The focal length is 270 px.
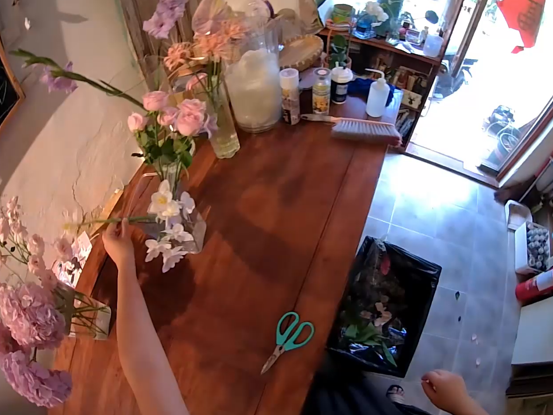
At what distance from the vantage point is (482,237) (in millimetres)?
1423

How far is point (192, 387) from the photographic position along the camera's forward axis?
2.065 ft

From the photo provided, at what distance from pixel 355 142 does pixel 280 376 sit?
0.80 metres

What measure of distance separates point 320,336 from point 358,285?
564 mm

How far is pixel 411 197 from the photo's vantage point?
1645 millimetres

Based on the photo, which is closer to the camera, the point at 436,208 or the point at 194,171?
the point at 194,171

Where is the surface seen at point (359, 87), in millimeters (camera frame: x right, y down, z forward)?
(342, -534, 1083)

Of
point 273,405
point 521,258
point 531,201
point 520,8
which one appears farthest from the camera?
point 531,201

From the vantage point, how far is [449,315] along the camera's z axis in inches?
47.93

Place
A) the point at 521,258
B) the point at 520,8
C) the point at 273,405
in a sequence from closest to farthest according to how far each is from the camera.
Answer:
the point at 273,405 < the point at 520,8 < the point at 521,258

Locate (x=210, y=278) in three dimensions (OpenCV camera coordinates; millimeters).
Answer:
(-206, 208, 786)

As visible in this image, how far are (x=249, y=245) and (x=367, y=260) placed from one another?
51.6cm

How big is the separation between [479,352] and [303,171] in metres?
1.39

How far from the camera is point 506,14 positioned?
72.1 cm

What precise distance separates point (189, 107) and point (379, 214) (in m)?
1.40

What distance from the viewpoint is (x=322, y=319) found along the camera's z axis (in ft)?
2.21

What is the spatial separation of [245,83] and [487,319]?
5.596ft

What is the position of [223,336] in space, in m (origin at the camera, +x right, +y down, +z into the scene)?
(-0.161, 0.345, 0.679)

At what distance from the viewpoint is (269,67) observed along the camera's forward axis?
840 millimetres

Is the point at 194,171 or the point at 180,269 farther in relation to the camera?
the point at 194,171

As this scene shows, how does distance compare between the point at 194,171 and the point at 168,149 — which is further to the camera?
the point at 194,171

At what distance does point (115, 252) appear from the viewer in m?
0.52

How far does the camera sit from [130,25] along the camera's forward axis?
0.97 m
